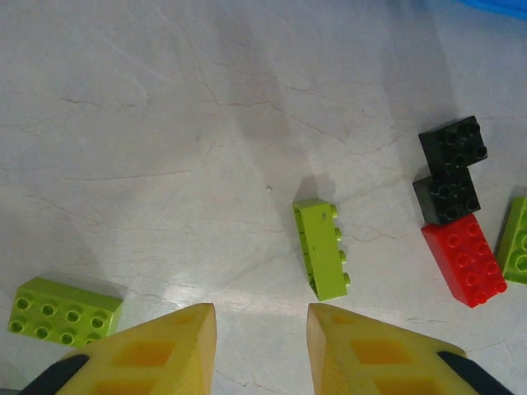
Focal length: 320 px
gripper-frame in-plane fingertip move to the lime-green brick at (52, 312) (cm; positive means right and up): -13.6, -8.7
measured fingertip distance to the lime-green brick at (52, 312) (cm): 18.4
